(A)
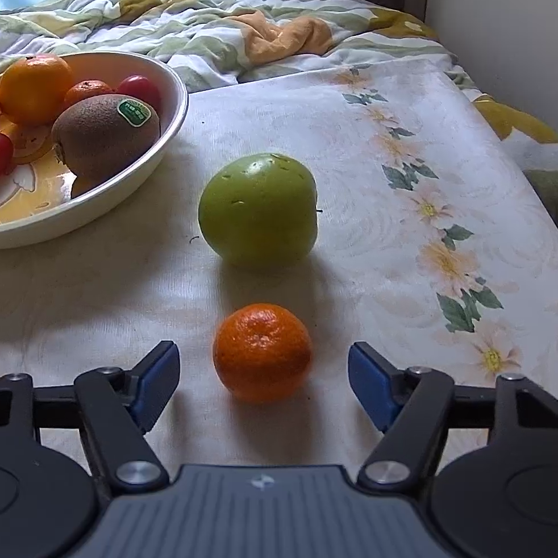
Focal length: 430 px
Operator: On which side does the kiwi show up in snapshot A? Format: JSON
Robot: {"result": "left"}
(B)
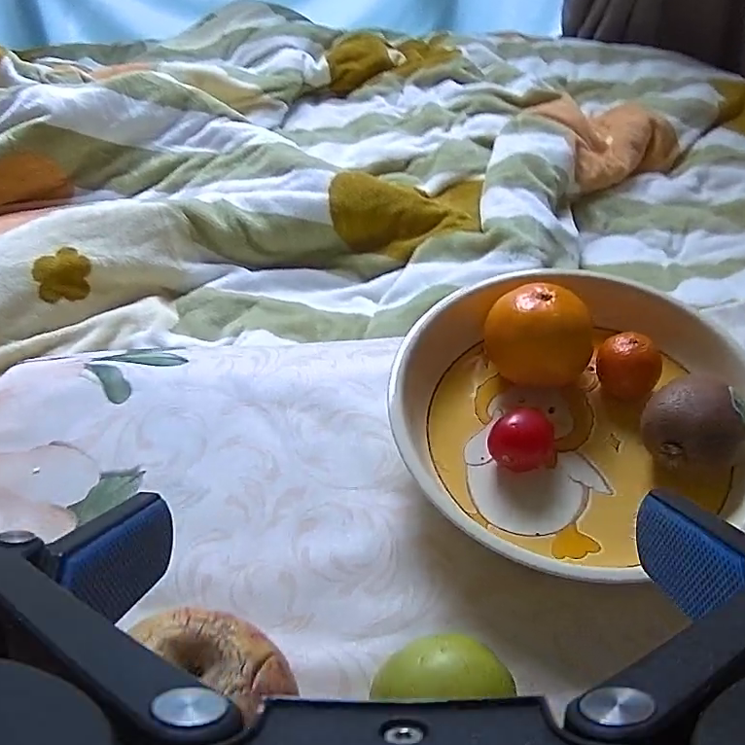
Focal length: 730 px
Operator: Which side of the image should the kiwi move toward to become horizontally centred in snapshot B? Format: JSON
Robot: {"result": "left"}
